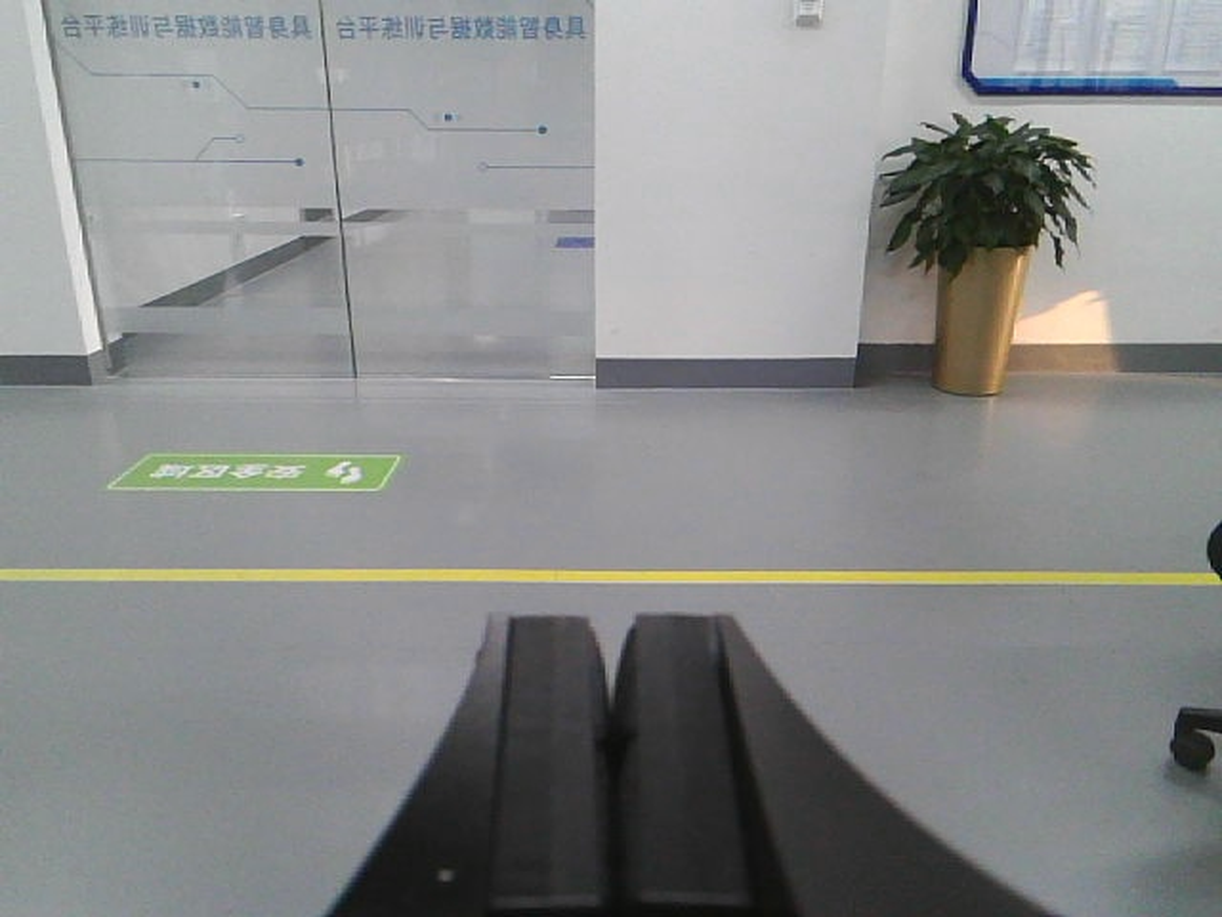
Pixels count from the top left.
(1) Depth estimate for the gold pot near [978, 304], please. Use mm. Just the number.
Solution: 3253
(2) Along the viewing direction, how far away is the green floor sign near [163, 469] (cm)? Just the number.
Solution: 267.6
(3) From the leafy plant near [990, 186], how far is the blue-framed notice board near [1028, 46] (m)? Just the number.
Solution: 0.687
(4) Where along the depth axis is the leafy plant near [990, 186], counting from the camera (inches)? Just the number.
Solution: 116.9
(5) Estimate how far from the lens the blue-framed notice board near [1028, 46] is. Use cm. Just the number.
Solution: 327.4
